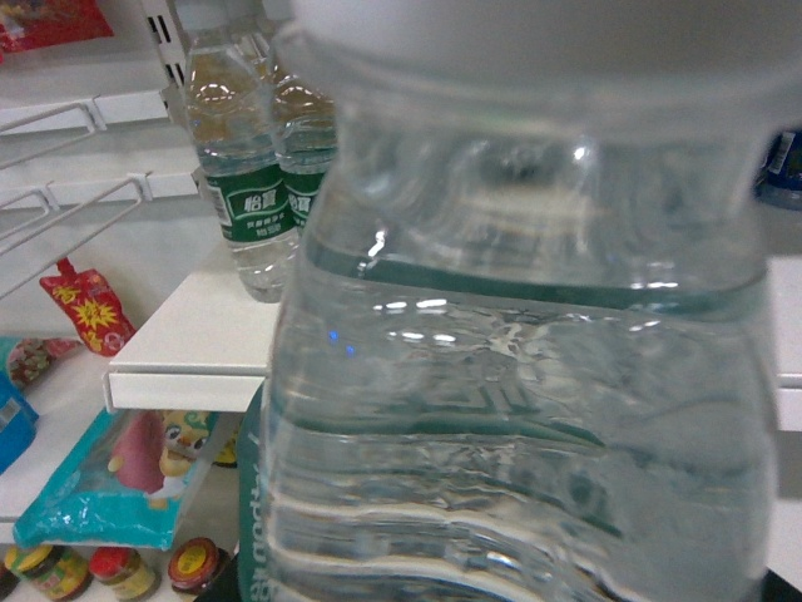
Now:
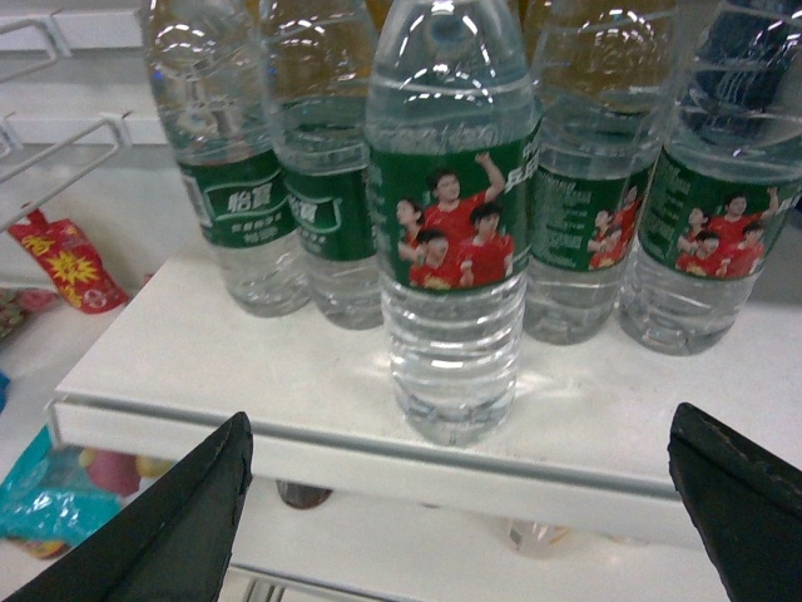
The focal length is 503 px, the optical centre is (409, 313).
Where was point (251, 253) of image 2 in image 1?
[261, 245]
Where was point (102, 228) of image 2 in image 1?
[120, 277]
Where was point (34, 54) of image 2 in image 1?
[76, 131]
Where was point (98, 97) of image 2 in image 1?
[124, 162]
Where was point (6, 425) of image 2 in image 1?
[37, 452]
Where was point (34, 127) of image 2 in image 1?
[70, 190]
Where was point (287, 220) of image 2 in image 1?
[288, 218]
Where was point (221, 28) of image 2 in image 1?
[240, 81]
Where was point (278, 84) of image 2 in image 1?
[280, 113]
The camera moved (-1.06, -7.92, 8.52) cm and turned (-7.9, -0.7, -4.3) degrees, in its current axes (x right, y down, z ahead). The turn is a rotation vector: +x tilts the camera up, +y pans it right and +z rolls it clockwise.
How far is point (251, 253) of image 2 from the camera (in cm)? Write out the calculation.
In image 1: (261, 245)
Lens distortion: small
Without the rotation = (261, 245) rotated by (7.9, 0.7, 4.3) degrees = (272, 162)
Disparity in y = 162 − 253 = -91 px
Pixels from centre = 162 − 313 = -151 px
Depth = (focal length × move down − pixels from centre × move ahead) / disparity = (503 × (-7.92) − (-151) × 8.52) / (-91) = (-3983.76 − (-1286.52)) / (-91) = -2697.24 / (-91) = 29.6 cm
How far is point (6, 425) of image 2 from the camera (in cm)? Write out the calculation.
In image 1: (37, 452)
Lens distortion: small
Without the rotation = (37, 452) rotated by (7.9, 0.7, 4.3) degrees = (49, 352)
Disparity in y = 352 − 425 = -73 px
Pixels from centre = 352 − 313 = 39 px
Depth = (focal length × move down − pixels from centre × move ahead) / disparity = (503 × (-7.92) − 39 × 8.52) / (-73) = (-3983.76 − 332.28) / (-73) = -4316.04 / (-73) = 59.1 cm
